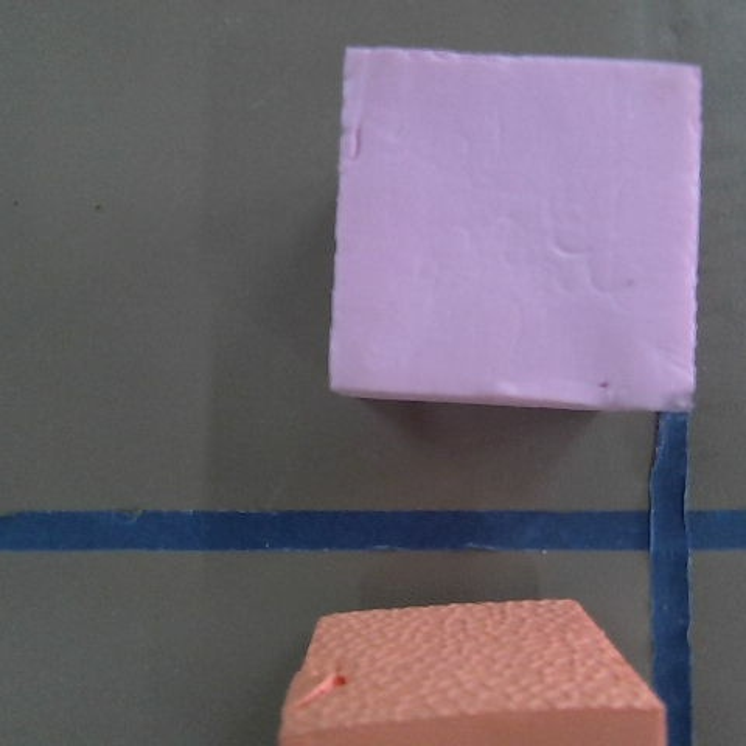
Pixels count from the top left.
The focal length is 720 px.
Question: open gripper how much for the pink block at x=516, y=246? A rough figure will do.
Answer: 6 cm

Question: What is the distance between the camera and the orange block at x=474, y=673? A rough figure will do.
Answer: 12 cm

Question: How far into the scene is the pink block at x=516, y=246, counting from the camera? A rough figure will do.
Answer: 12 cm

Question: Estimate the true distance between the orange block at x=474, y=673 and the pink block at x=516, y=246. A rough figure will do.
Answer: 7 cm

